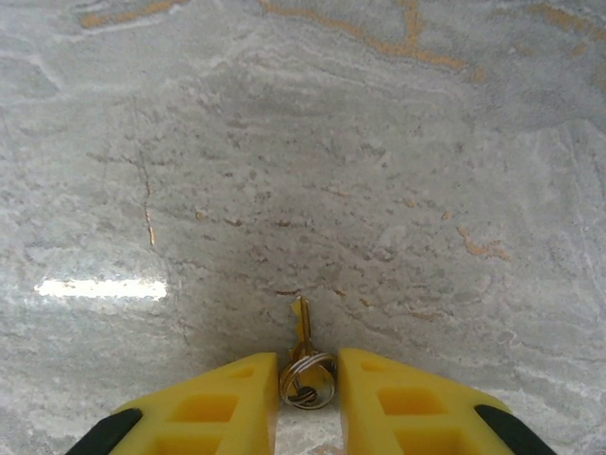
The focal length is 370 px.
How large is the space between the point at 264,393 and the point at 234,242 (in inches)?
1.27

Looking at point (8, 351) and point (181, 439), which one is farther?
point (8, 351)

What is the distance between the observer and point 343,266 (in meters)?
0.09

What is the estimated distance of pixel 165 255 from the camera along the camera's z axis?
83 mm

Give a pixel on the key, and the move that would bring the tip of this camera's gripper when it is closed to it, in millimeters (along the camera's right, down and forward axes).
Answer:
[300, 327], offset (-2, -11, -3)

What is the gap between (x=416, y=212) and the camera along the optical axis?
3.35 inches

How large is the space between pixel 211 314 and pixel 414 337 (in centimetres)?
5.1

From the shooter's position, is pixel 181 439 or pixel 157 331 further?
pixel 157 331

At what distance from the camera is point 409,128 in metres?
0.08

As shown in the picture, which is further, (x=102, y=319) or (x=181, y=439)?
(x=102, y=319)

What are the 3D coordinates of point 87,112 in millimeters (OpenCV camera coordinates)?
(-43, -23, 73)

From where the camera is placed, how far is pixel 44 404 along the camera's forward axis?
9.1cm

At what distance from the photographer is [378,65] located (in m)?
0.08

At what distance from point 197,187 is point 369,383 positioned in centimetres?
5.4

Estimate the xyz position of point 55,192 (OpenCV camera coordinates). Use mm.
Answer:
(-52, -7, 77)

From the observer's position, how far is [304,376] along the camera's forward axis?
0.09 metres

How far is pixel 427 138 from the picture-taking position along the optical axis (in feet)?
0.26

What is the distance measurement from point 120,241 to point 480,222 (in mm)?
82
